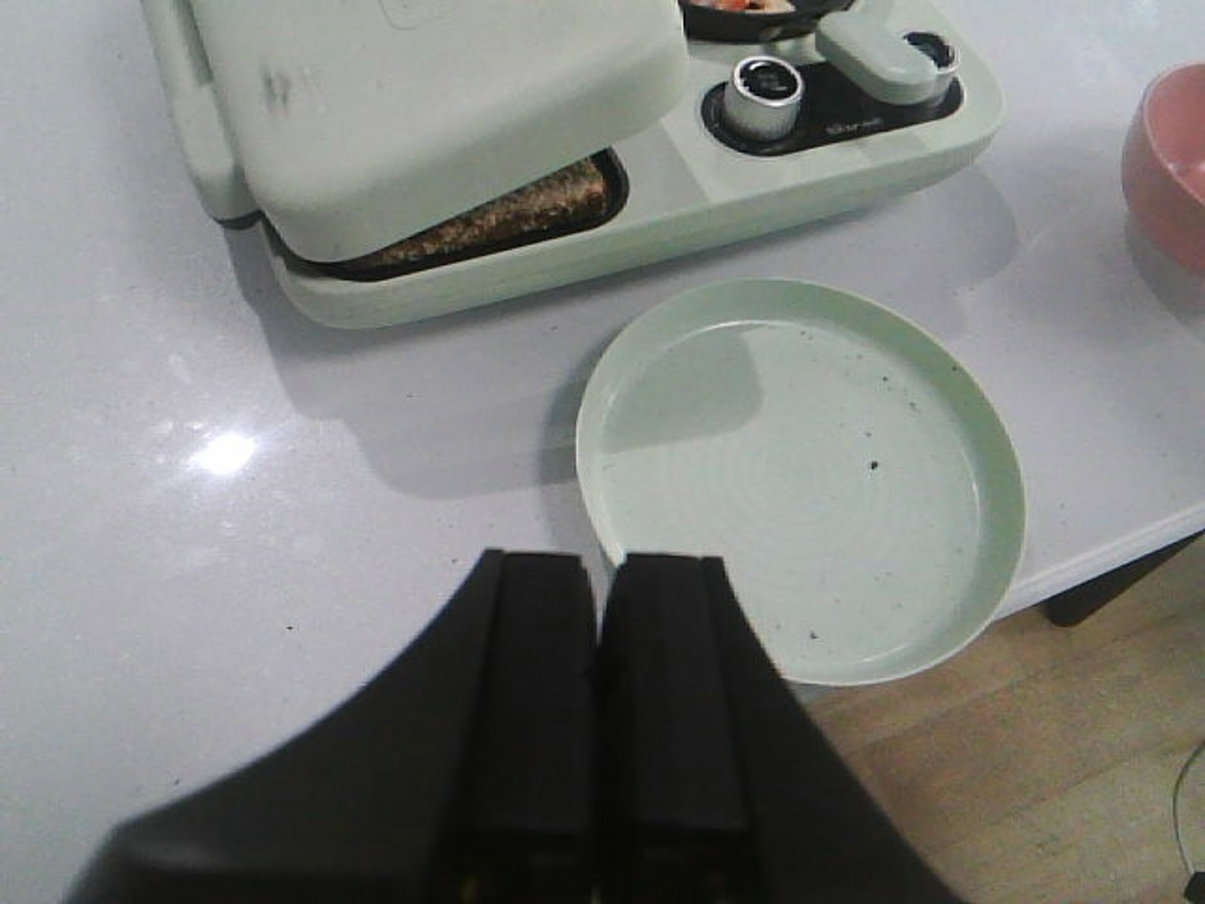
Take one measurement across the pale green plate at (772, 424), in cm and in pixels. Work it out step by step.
Physical size ≈ 18.2 cm
Edge pixels: (612, 342), (999, 599)
Apparent size = sqrt((999 - 612)^2 + (599 - 342)^2) = 465 px
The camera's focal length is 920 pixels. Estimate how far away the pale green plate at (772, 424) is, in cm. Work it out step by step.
Distance = focal length * physical size / apparent size = 920 * 18.2 / 465 = 36.0 cm
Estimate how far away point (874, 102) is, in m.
0.43
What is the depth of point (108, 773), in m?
0.30
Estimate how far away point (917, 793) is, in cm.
107.9
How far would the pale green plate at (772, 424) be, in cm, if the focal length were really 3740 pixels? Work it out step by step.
Distance = focal length * physical size / apparent size = 3740 * 18.2 / 465 = 146.4 cm
